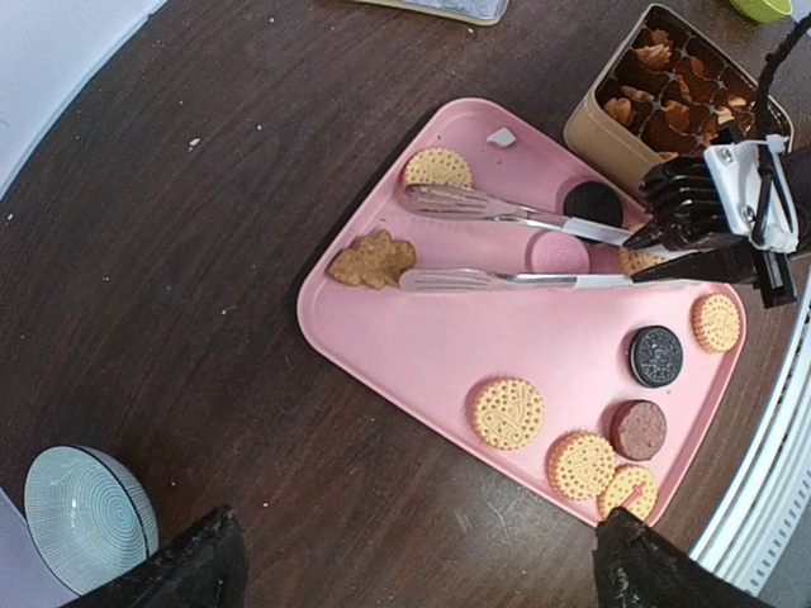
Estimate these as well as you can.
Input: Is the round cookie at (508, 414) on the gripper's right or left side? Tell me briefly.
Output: Right, that's it.
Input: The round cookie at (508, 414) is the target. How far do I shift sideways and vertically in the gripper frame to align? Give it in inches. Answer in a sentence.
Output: You'd move 2.2 in to the right and 3.1 in down.
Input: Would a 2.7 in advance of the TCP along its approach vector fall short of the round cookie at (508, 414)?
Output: yes
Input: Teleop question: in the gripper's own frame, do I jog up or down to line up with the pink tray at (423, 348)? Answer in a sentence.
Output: For pointing at the pink tray at (423, 348), the required vertical shift in gripper coordinates is down.
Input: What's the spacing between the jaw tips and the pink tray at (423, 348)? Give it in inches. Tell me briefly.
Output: My estimate: 7.3 in.
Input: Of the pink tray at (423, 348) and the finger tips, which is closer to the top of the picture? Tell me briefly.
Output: The pink tray at (423, 348) is closer to the top edge than the finger tips.
